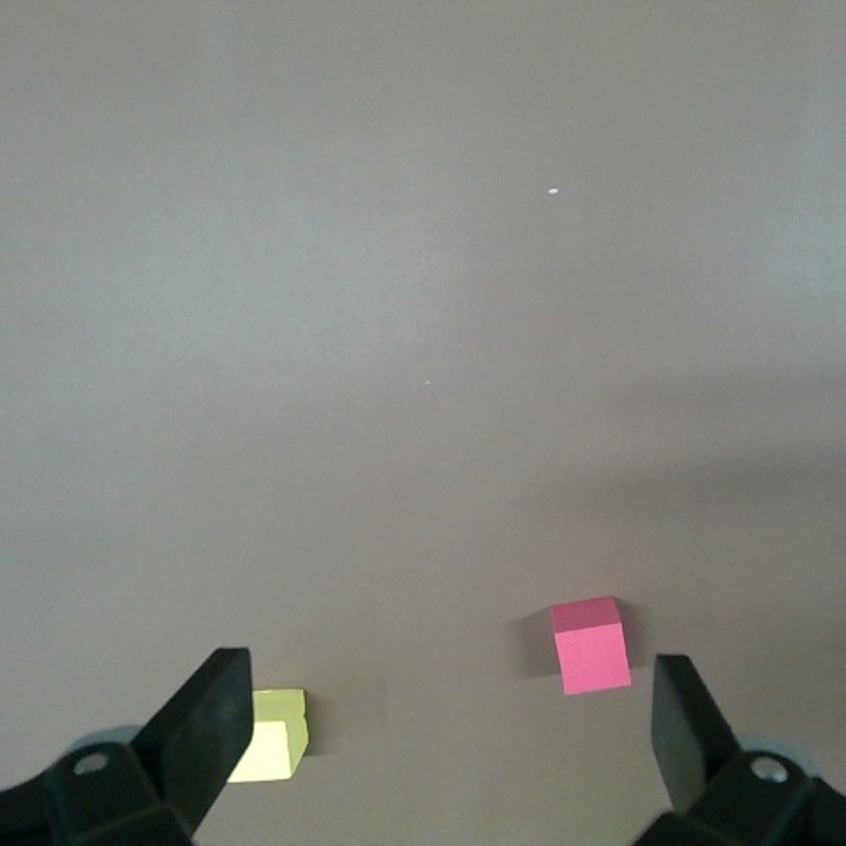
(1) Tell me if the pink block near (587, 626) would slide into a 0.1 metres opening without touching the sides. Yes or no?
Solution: Yes
